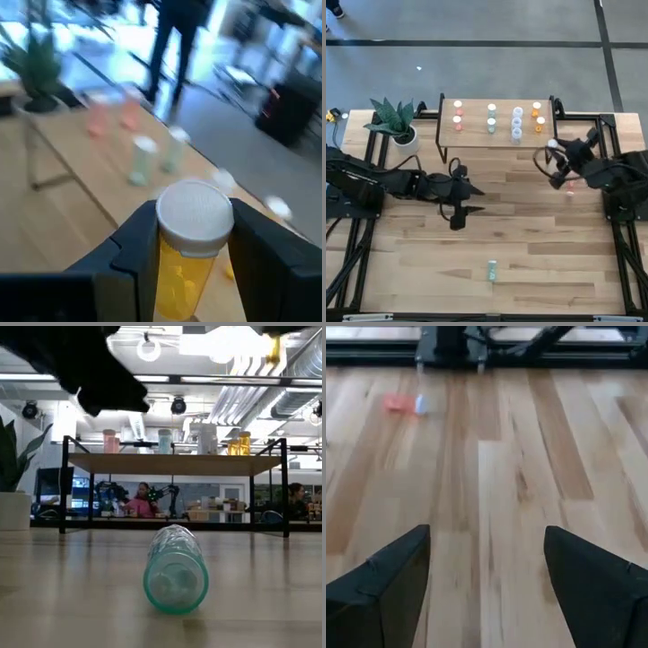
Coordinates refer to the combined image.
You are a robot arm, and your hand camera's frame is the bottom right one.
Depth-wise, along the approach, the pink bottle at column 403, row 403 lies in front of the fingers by 368mm.
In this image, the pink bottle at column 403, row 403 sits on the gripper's left.
